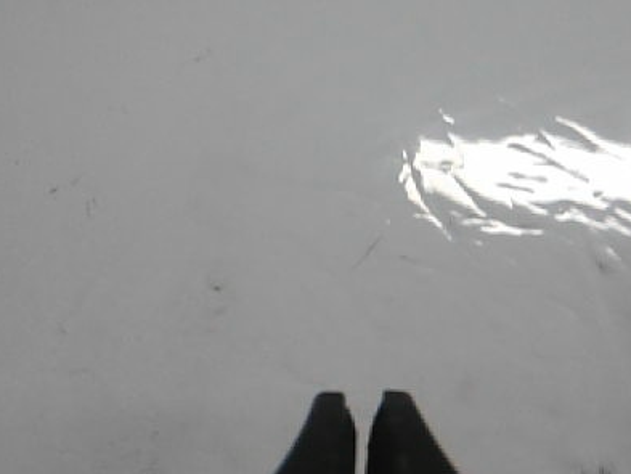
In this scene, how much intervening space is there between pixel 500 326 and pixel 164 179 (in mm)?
132

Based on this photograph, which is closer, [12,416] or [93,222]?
[12,416]

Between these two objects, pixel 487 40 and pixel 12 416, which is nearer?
pixel 12 416

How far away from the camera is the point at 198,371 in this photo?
270 mm

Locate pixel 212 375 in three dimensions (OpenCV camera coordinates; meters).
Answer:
(-0.034, 0.046, 0.270)

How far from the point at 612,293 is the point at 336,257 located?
99 mm

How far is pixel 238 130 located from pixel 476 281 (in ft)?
0.34

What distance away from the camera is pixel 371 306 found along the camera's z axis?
0.909 feet

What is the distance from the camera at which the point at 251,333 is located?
0.900ft

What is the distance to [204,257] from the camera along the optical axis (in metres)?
0.28

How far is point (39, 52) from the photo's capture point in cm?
31.3

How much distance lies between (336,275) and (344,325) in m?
0.02

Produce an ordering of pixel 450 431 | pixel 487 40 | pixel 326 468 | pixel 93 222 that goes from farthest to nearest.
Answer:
pixel 487 40 → pixel 93 222 → pixel 450 431 → pixel 326 468

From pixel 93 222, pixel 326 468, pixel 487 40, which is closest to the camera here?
pixel 326 468

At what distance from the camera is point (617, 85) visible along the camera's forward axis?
1.006ft

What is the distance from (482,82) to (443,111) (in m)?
0.02

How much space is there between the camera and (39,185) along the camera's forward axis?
29.4 cm

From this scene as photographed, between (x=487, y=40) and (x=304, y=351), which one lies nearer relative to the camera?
(x=304, y=351)

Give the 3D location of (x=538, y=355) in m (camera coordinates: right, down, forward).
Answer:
(0.077, 0.041, 0.270)

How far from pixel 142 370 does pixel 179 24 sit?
0.14m

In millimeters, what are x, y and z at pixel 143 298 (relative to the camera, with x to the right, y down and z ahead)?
(-59, 21, 279)

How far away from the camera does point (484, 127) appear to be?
0.30 m

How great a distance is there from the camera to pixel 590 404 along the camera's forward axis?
0.26m
